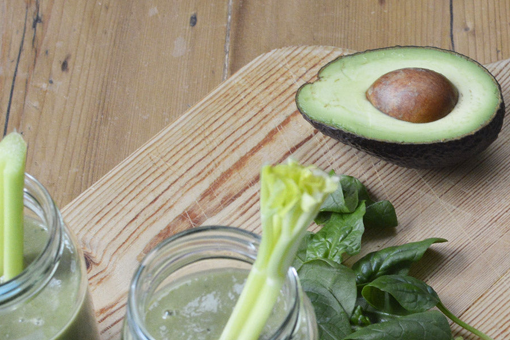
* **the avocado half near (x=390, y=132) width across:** 7 centimetres
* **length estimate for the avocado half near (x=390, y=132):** 11 centimetres
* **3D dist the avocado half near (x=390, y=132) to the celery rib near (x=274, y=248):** 23 centimetres
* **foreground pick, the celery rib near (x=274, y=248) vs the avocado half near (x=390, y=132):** The celery rib
